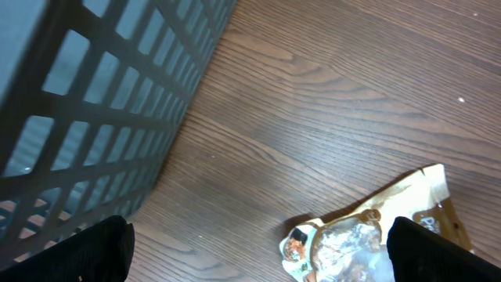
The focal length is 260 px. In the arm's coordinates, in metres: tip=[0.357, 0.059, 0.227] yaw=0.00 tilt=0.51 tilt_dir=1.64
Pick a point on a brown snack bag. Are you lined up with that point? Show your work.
Brown snack bag: at (334, 251)
Spot straight below the gripper: (257, 177)
Offset right in the image ≈ 0.093 m
Offset up in the image ≈ -0.085 m
Image right, in the arm's axes = (cos(yaw), sin(yaw)) = (cos(0.00), sin(0.00)) = (1.000, 0.000)
Image up, in the arm's axes = (-sin(yaw), cos(yaw)) = (0.000, 1.000)
Move = offset right · image right + offset up · image up = 0.093 · (1.000, 0.000) + (-0.085) · (0.000, 1.000) = (0.093, -0.085) m
Target = tip + move = (0.357, 0.059) + (0.093, -0.085) = (0.450, -0.026) m
Distance to move = √(0.093² + (-0.085)²) = 0.126 m
Lined up (within 0.02 m)? 0.126 ≥ 0.02, so no
